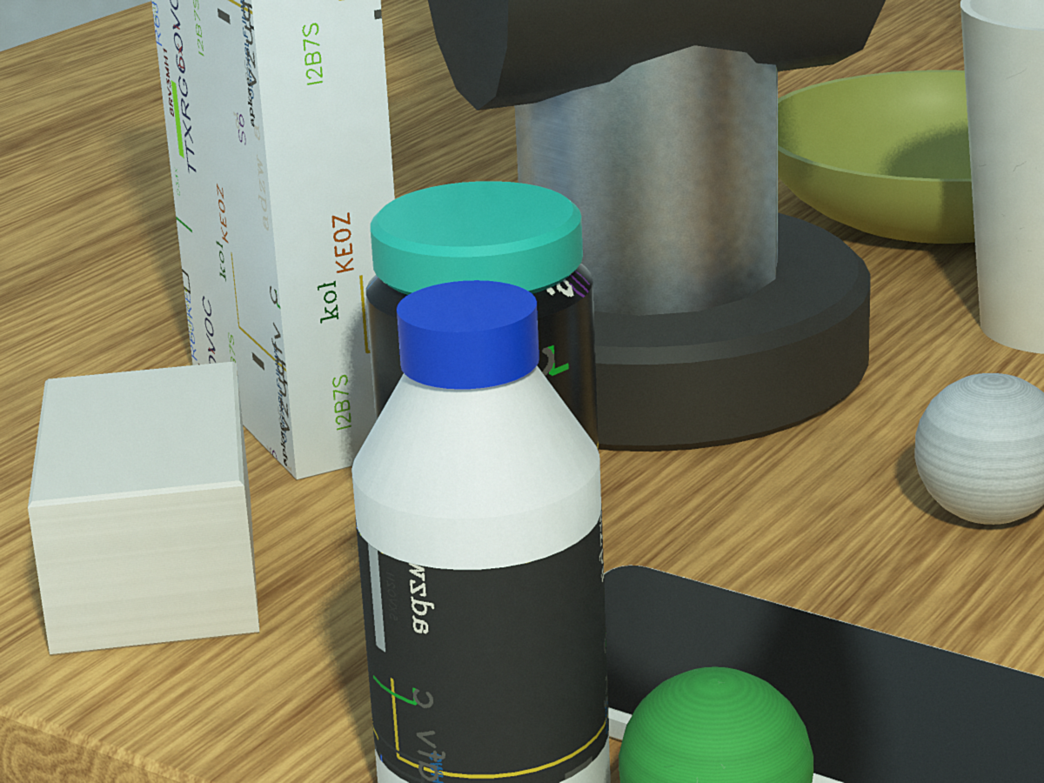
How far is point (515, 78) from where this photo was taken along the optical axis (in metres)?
0.659

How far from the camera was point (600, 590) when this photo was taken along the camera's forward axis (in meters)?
0.499

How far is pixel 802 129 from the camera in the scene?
0.904 m

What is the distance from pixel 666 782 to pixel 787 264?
29.5 cm

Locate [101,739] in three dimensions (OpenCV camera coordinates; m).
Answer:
(-0.104, 0.086, 0.554)

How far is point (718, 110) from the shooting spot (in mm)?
680

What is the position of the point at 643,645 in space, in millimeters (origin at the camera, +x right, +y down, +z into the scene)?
(31, 65, 568)

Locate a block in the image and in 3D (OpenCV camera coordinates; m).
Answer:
(143, 510), at (-0.098, 0.031, 0.579)

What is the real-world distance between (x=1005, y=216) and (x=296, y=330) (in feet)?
0.783

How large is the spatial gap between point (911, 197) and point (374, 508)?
1.240ft

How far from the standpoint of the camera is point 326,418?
68.0cm

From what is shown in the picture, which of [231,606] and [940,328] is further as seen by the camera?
[940,328]

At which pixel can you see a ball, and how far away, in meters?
(984,448), 0.613 meters

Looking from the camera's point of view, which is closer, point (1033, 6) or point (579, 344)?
point (579, 344)

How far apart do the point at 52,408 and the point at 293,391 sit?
0.252ft

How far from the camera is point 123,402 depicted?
630 mm

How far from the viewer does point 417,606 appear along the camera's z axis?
481mm

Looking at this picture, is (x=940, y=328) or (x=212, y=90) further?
(x=940, y=328)

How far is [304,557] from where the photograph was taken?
2.093ft
